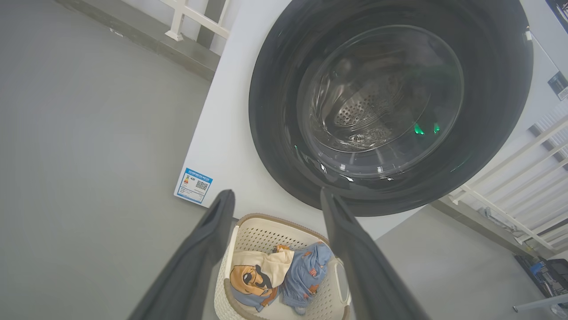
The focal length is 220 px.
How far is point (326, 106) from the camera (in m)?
0.44
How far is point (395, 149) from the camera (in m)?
0.48
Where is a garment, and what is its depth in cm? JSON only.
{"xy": [308, 268], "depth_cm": 50.5}
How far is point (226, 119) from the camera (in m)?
0.42
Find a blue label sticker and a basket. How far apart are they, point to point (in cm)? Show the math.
Blue label sticker: pixel (196, 182), depth ≈ 52.5 cm
Basket: pixel (263, 231), depth ≈ 54.1 cm
Offset in the image plane ≈ 20.1 cm
Depth offset = 54.1 - 52.5 = 1.6 cm
Distance = √(offset in the image plane² + depth offset²) = √(20.1² + 1.6²) = 20.2 cm
